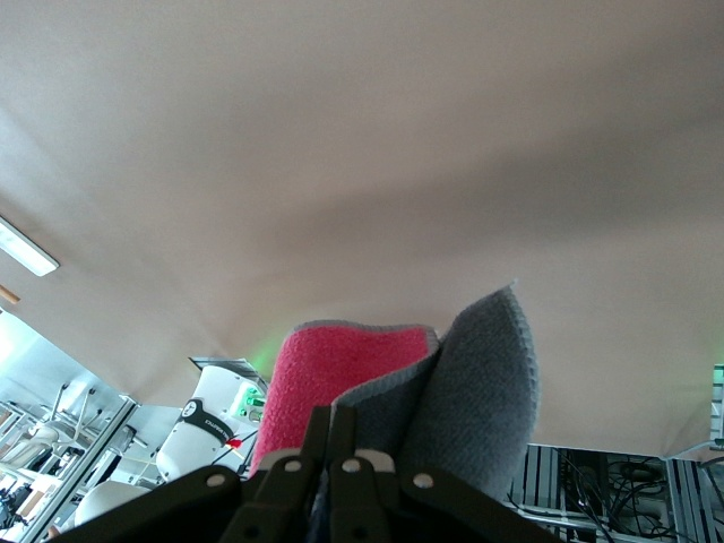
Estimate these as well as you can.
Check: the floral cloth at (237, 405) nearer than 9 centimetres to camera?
floral cloth not found
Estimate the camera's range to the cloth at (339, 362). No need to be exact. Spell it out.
nineteen centimetres
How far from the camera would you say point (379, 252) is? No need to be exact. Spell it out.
fifty-nine centimetres
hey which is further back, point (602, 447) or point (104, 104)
point (602, 447)
